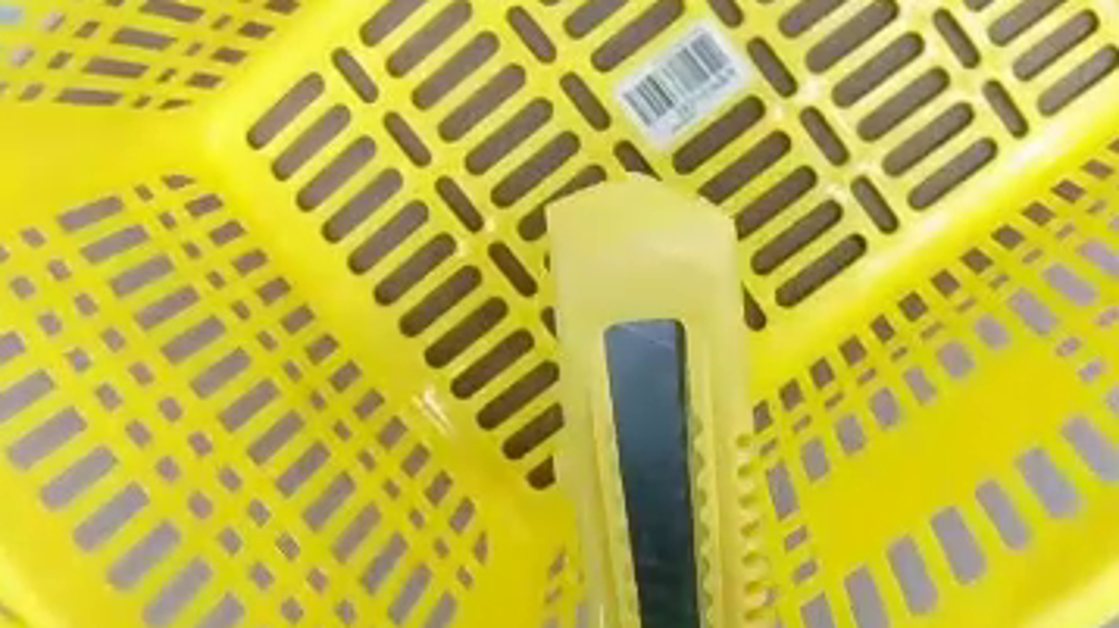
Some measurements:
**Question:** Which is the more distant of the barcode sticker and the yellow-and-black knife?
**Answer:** The barcode sticker.

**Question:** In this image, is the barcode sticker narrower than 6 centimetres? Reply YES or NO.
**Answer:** YES.

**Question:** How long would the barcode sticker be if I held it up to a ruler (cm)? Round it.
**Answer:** 4 centimetres.

